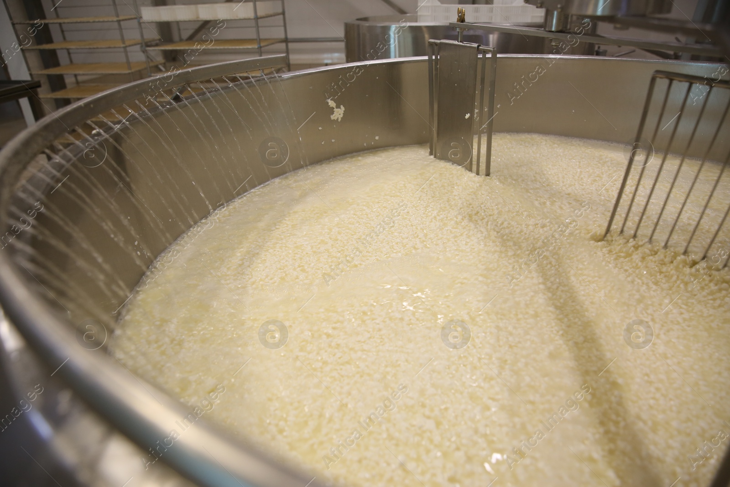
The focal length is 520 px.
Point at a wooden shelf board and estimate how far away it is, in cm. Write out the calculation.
Location: (217, 44)
Edge pixels: (147, 47), (283, 41)
Span in pixels = √((283 − 147)² + (47 − 41)²) = 136 px
Actual span ≈ 82.8 cm
Distance = focal length × actual span / span in pixels = 520 × 82.8 / 136 = 316.6 cm
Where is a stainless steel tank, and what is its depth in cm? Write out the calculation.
Location: (419, 36)
Edge pixels: (345, 36), (594, 47)
Span in pixels = √((594 − 345)² + (47 − 36)²) = 249 px
Actual span ≈ 115.2 cm
Distance = focal length × actual span / span in pixels = 520 × 115.2 / 249 = 240.6 cm
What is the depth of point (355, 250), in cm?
131.7
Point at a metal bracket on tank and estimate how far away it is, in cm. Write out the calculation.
Location: (461, 102)
Edge pixels: (458, 42), (469, 171)
Span in pixels = √((469 − 458)² + (171 − 42)²) = 129 px
Actual span ≈ 41.3 cm
Distance = focal length × actual span / span in pixels = 520 × 41.3 / 129 = 166.5 cm
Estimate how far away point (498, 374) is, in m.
1.02
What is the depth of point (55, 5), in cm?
415.2
